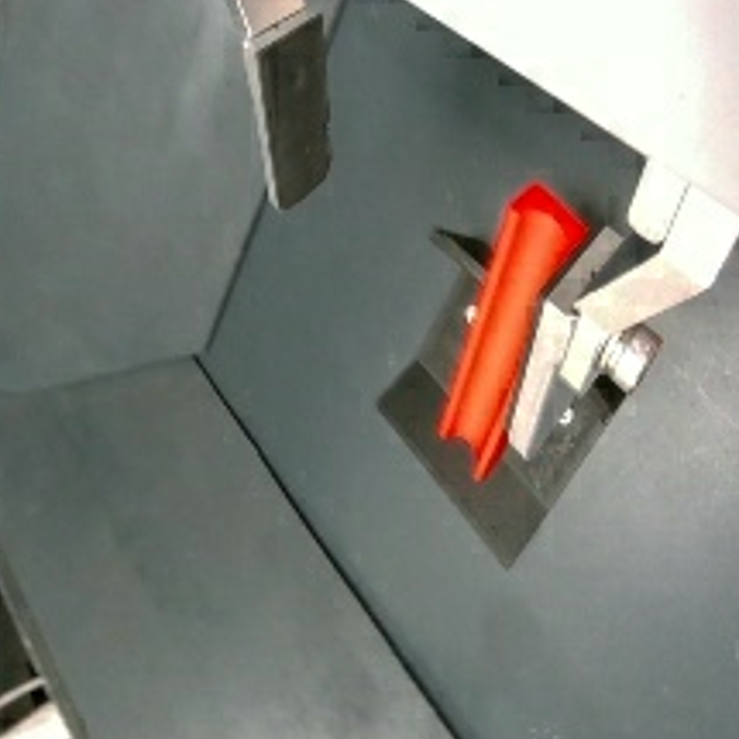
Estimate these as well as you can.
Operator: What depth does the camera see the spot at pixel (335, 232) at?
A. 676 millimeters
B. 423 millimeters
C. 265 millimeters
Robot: B. 423 millimeters
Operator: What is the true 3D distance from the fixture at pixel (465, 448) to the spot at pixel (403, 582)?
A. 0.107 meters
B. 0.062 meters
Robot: A. 0.107 meters
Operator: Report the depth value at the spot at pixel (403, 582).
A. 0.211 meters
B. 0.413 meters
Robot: B. 0.413 meters
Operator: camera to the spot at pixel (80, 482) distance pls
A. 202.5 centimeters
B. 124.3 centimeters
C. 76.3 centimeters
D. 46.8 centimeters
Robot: D. 46.8 centimeters
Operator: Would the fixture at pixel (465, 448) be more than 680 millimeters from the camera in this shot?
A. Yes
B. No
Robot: B. No
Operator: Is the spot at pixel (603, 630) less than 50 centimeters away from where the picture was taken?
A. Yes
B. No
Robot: A. Yes
